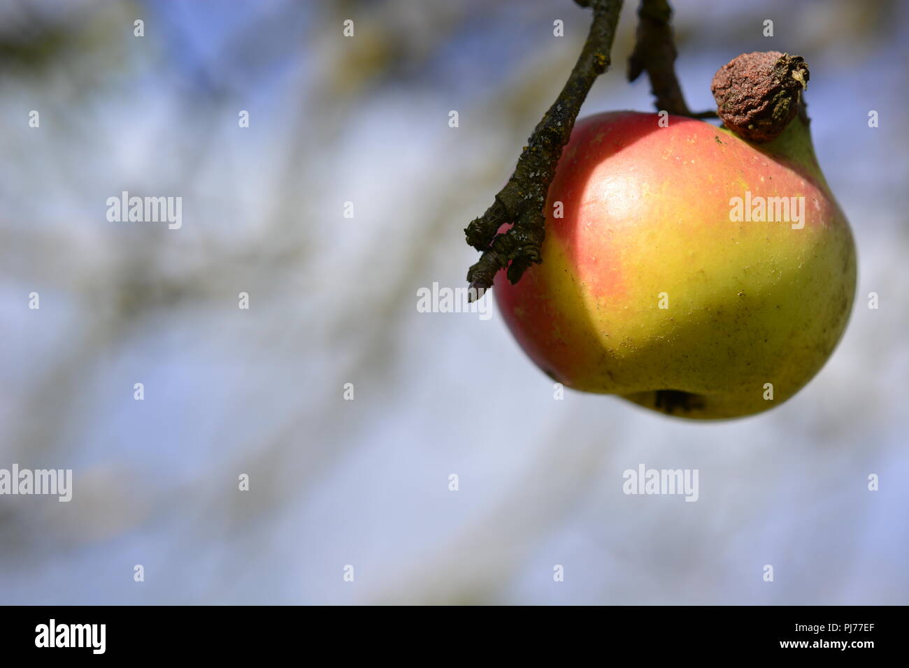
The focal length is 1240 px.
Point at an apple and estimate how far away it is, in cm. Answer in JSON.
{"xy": [685, 266], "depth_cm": 24.3}
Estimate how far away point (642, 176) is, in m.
0.245
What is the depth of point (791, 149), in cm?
26.3
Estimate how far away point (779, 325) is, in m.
0.252
